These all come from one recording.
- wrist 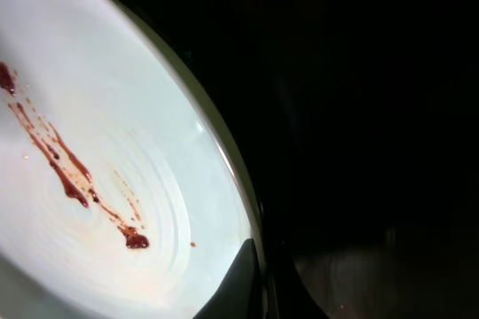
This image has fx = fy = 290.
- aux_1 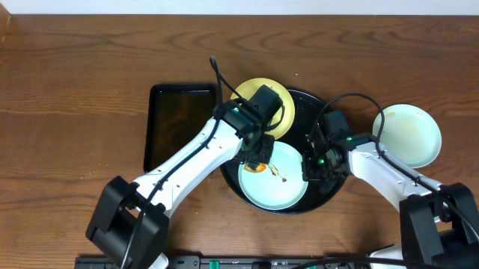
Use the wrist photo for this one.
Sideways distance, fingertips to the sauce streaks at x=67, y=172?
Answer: Left: 77 millimetres
